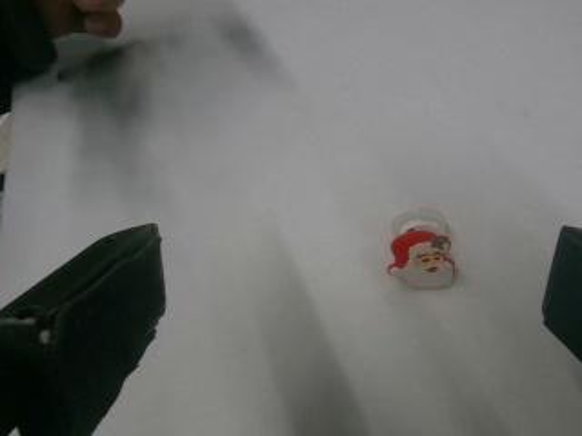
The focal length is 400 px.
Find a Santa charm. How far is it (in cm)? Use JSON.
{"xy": [424, 264], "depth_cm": 13.4}
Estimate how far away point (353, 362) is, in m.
0.135
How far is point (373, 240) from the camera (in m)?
0.160
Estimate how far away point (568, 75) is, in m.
0.192
